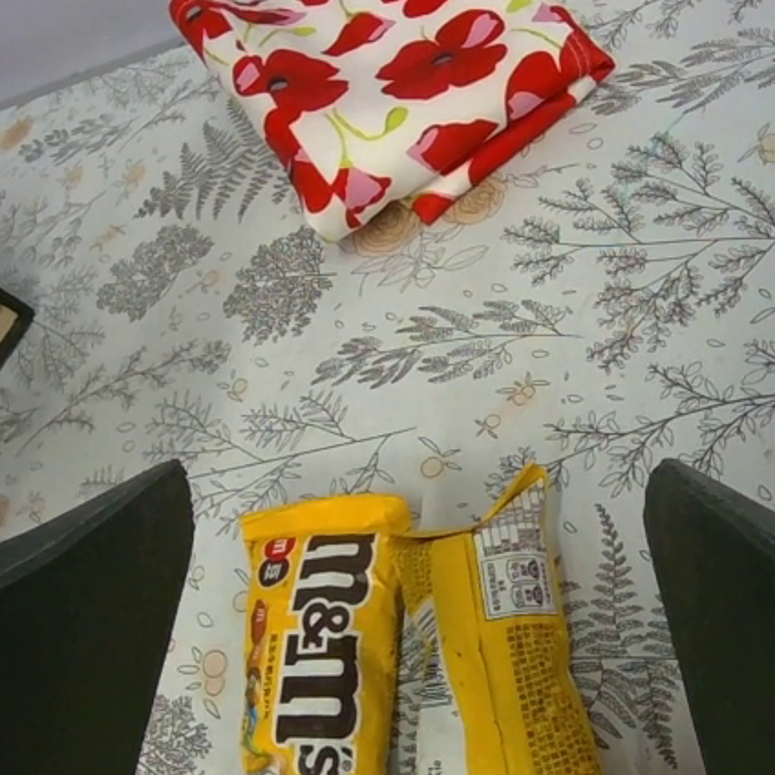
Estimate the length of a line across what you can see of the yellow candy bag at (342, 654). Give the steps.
Real size ~ 4.9 cm
Edges: (247, 651), (395, 656)
Apparent size = sqrt((395 - 247)**2 + (656 - 651)**2) = 148 px
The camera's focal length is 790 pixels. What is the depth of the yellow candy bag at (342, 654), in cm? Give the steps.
Distance from the camera = focal length * real size / apparent size = 790 * 4.9 / 148 = 26.2 cm
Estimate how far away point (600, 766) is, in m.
0.221
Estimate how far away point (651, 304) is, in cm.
28.1
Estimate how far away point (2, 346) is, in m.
0.431
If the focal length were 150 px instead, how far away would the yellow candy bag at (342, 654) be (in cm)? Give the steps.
Distance from the camera = focal length * real size / apparent size = 150 * 4.9 / 148 = 5.0 cm
